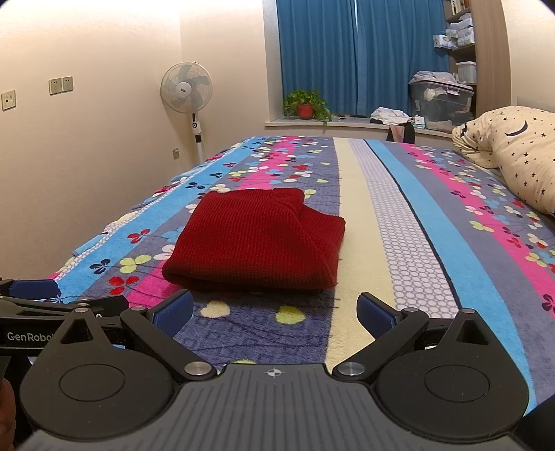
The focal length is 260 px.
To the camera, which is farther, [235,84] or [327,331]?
[235,84]

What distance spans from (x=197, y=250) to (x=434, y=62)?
2966mm

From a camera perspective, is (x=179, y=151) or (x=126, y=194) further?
(x=179, y=151)

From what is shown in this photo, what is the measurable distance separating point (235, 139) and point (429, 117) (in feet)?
5.729

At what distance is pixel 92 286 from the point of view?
1.277ft

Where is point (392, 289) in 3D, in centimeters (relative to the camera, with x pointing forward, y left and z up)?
(37.0, -18.1, -9.0)

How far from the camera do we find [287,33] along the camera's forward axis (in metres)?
2.143

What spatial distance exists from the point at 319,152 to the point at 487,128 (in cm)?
95.1

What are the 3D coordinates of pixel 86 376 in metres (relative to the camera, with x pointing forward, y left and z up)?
(0.043, 0.046, -0.035)

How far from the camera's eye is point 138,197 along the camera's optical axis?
1.708 metres

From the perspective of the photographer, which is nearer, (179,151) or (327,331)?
(327,331)

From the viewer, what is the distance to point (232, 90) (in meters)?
1.970

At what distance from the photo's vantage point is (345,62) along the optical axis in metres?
2.167

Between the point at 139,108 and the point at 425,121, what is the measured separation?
235.5 cm

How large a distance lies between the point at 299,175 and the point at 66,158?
4.131 ft

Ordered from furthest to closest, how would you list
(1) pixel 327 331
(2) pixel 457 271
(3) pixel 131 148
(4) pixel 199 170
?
1. (3) pixel 131 148
2. (4) pixel 199 170
3. (2) pixel 457 271
4. (1) pixel 327 331

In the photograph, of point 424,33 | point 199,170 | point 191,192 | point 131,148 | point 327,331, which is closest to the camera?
point 327,331

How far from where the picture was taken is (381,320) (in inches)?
3.99

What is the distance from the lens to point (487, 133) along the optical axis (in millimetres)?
945

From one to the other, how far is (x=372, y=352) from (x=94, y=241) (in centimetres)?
68.1

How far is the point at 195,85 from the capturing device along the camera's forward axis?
1.729 metres

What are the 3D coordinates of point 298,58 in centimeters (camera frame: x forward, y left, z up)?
(226.4, -23.4, 179.9)

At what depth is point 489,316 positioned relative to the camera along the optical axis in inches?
11.30
